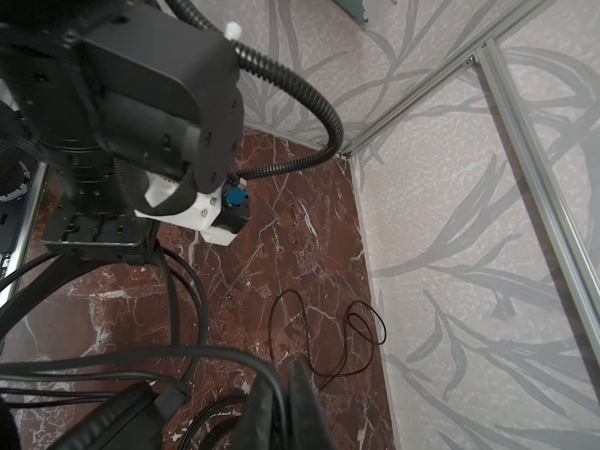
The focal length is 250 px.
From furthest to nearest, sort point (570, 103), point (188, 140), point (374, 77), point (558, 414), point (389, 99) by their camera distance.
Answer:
1. point (389, 99)
2. point (374, 77)
3. point (570, 103)
4. point (558, 414)
5. point (188, 140)

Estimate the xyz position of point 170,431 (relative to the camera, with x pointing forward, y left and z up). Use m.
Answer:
(0.366, 0.198, -0.293)

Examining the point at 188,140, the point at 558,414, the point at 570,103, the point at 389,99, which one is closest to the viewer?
the point at 188,140

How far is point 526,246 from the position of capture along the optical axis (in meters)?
0.50

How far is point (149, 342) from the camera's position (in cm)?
38.4

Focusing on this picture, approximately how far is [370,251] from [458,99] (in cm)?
40.8

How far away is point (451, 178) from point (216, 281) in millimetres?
566

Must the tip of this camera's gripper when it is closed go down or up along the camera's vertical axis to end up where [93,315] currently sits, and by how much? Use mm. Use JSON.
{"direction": "down", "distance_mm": 77}

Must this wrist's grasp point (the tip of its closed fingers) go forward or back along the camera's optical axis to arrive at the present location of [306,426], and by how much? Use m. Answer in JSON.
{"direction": "back", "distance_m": 0.031}

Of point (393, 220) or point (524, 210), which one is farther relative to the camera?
point (393, 220)

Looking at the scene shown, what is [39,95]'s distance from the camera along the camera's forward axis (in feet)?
0.39

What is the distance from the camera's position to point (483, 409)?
52.0cm

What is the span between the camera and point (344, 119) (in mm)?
770

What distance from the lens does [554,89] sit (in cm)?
49.8

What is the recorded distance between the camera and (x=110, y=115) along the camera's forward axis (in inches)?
4.46

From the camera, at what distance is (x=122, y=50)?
0.10 m

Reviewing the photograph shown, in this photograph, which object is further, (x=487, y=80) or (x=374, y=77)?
(x=374, y=77)

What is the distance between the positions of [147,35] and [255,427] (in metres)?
0.14

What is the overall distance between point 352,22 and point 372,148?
0.35m

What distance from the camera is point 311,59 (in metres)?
0.59

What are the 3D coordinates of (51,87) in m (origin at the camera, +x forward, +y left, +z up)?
(0.115, 0.124, 0.064)

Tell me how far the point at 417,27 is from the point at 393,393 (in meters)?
0.79

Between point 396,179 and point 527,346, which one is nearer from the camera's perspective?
point 527,346

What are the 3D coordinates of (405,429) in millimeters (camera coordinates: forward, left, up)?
(629, -249, -461)

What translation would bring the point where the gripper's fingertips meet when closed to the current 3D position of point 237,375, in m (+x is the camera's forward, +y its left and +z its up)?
(0.352, 0.105, -0.202)

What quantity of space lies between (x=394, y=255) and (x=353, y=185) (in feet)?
0.78

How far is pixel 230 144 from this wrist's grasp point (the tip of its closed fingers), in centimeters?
11.2
